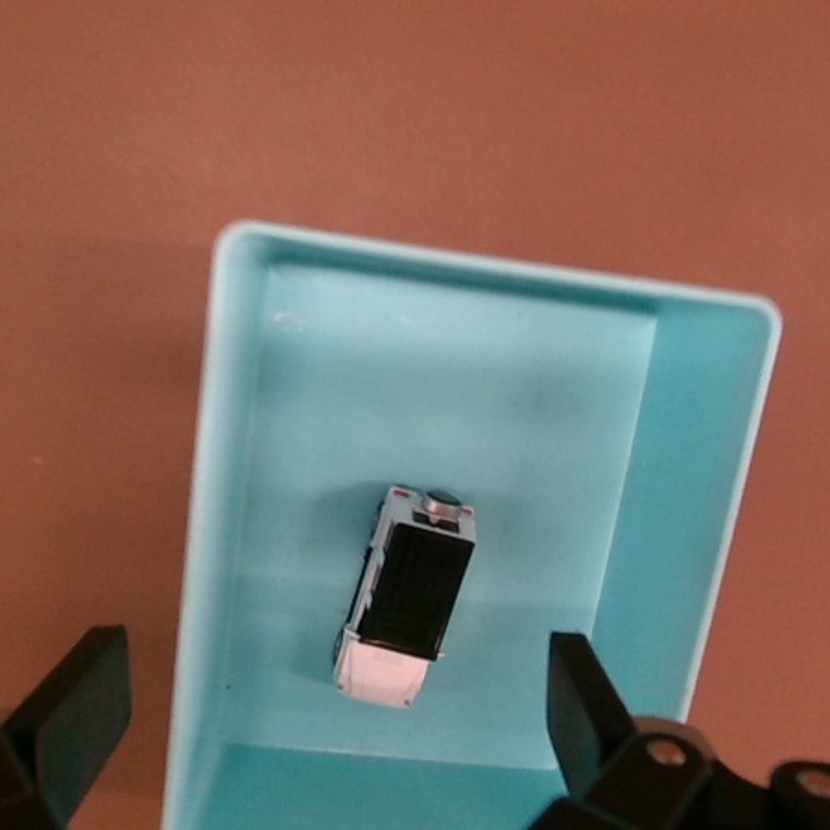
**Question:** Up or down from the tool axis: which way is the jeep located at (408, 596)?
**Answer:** down

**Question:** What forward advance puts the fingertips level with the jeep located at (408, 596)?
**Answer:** about 19.1 cm

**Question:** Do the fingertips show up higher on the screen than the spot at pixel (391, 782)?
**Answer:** yes

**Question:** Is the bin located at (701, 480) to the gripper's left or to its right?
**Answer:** right

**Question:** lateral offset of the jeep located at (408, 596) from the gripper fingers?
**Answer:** 2.1 cm to the right

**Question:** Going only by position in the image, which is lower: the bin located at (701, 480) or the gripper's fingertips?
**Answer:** the gripper's fingertips

